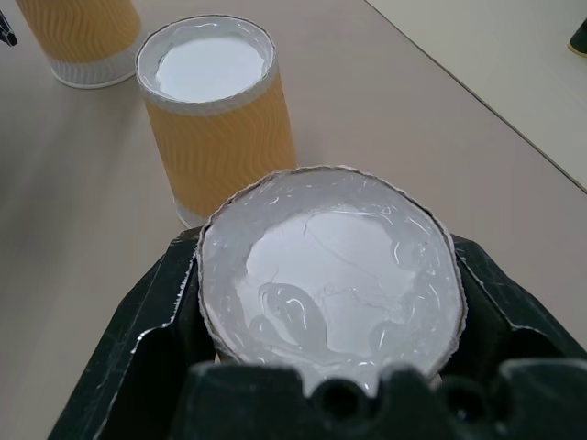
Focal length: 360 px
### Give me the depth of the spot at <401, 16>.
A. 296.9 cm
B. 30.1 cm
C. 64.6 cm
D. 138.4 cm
B

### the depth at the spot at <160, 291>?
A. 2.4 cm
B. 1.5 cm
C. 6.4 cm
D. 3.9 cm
C

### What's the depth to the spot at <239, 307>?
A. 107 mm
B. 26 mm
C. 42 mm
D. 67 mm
D

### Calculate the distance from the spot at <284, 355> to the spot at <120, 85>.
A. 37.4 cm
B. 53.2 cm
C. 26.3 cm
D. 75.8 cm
C

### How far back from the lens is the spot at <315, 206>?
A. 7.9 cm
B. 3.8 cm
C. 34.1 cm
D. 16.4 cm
A

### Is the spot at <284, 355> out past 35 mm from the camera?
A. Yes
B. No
A

